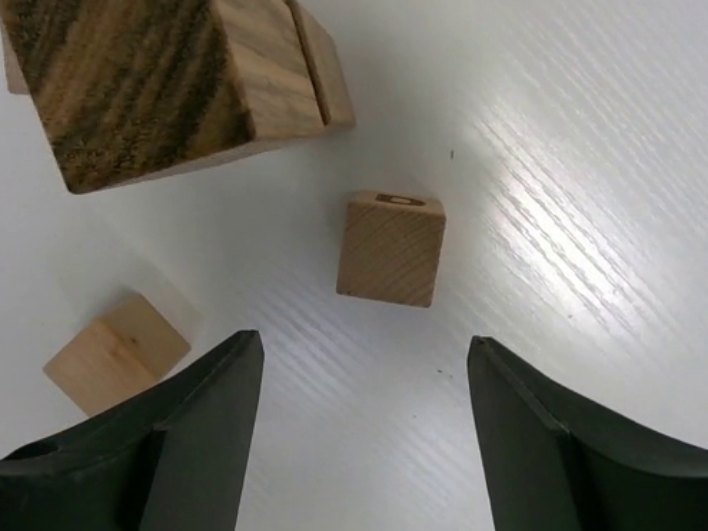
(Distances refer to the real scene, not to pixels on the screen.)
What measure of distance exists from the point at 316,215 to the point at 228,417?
3.80 inches

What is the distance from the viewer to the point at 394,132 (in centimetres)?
18.9

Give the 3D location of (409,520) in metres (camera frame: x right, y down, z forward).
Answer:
(0.022, 0.102, 0.224)

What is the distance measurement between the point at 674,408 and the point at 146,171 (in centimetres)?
20.2

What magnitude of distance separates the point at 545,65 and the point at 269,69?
0.119 metres

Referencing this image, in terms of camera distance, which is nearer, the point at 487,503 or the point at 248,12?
the point at 248,12

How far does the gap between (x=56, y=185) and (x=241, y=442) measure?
0.133 m

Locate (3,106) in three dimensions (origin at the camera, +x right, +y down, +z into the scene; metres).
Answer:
(-0.124, -0.056, 0.200)

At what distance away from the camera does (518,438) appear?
0.097 meters

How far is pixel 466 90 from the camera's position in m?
0.183

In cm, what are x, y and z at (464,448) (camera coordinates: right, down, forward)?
(4.2, 7.0, 21.4)

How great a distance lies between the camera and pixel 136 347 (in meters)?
0.190

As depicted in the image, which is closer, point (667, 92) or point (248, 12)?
point (248, 12)

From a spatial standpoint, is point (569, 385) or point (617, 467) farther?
point (569, 385)

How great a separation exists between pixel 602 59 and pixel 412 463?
159mm

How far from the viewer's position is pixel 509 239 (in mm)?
193

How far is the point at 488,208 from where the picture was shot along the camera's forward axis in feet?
0.627

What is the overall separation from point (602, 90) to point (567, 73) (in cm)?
1.3

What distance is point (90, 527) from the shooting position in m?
0.060

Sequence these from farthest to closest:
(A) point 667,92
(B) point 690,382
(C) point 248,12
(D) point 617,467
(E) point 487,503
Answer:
1. (E) point 487,503
2. (B) point 690,382
3. (A) point 667,92
4. (C) point 248,12
5. (D) point 617,467

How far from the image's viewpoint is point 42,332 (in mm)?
220

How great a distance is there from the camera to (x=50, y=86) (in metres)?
0.078

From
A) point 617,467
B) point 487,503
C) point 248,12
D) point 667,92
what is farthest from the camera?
point 487,503
